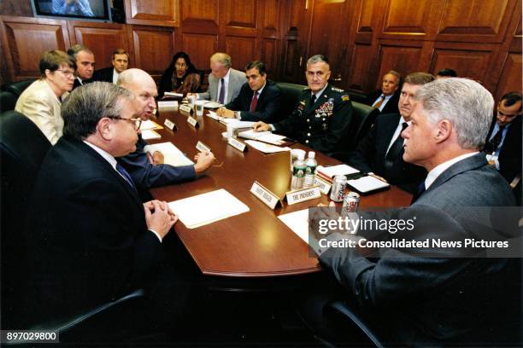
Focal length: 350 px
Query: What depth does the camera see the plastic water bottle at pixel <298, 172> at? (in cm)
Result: About 174.4 cm from the camera.
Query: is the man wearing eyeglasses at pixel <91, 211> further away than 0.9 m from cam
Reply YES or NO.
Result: YES.
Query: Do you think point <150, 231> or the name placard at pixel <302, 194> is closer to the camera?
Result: The nearer one is point <150, 231>.
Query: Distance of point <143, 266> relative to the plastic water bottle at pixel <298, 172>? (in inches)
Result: I'd say 32.9 in.
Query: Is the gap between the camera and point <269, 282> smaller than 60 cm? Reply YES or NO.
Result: NO.
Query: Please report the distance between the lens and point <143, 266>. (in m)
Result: The depth is 1.321 m.
